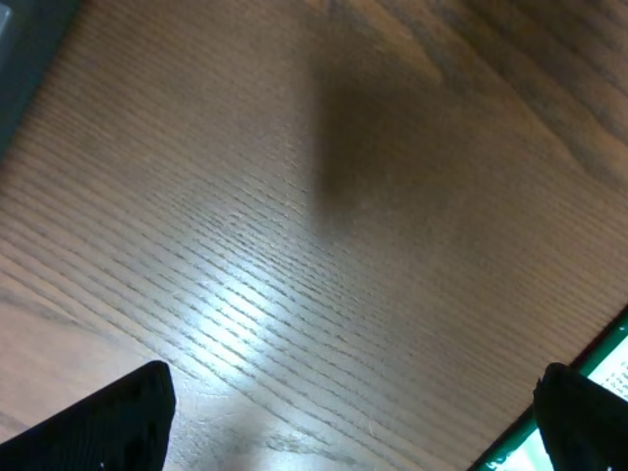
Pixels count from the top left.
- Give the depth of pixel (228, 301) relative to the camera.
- Around 210 millimeters.
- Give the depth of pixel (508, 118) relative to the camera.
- Around 188 millimeters.
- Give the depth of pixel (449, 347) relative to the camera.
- Around 206 millimeters.
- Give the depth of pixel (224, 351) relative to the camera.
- Around 214 millimeters.
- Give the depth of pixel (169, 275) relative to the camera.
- Around 210 millimeters.
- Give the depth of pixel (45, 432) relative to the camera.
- Around 66 millimeters.
